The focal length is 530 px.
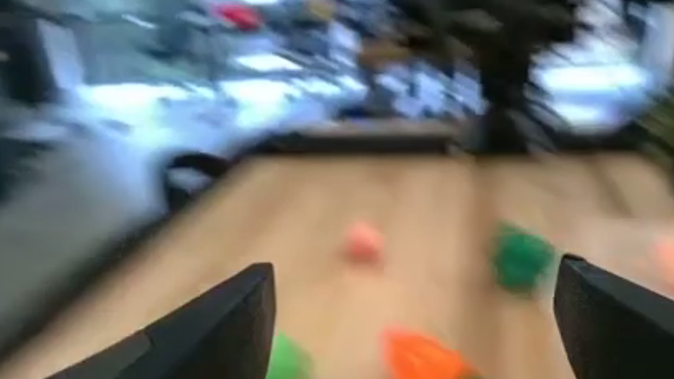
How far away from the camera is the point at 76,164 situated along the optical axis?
12.389 ft

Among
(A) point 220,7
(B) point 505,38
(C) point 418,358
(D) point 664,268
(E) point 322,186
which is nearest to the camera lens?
(C) point 418,358

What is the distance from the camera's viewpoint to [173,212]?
2.027ft

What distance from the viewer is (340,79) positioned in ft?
12.69

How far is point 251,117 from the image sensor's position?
380.2cm

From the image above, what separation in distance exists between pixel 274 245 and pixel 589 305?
46.1 cm

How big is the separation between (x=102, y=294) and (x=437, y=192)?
36.7cm

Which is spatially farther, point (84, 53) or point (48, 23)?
point (84, 53)

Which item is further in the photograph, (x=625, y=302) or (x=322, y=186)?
(x=322, y=186)

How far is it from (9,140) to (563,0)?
147.46 inches

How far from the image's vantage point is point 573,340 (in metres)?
0.10

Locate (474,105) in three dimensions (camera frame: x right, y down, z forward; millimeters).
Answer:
(186, -113, 710)

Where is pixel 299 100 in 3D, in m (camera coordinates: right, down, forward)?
(-0.274, -0.654, 3.953)

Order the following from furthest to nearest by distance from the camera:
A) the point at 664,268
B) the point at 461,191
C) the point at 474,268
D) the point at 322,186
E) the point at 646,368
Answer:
the point at 322,186 > the point at 461,191 > the point at 474,268 > the point at 664,268 > the point at 646,368

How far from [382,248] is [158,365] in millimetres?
451

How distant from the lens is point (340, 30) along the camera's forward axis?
12.252 feet

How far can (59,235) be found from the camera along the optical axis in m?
2.71

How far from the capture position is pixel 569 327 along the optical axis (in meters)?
0.10

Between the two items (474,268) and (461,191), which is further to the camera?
(461,191)

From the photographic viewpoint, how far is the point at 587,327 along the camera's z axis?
90mm

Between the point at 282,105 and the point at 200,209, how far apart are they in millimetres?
3332

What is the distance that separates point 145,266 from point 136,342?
18.87 inches

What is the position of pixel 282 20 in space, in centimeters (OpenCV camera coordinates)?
(-38.3, -120.8, 382.4)
